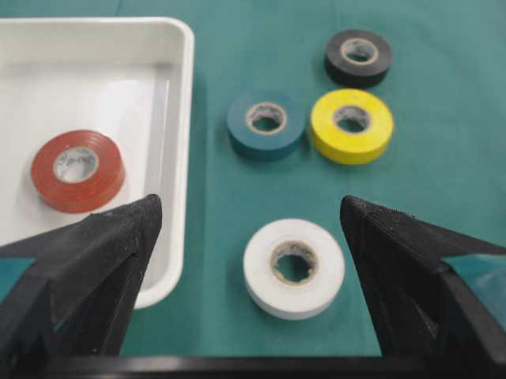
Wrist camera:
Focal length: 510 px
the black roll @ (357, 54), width The black roll @ (357, 54) is approximately 6.5 cm in width.
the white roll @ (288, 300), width The white roll @ (288, 300) is approximately 7.7 cm in width.
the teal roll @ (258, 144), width The teal roll @ (258, 144) is approximately 6.9 cm in width.
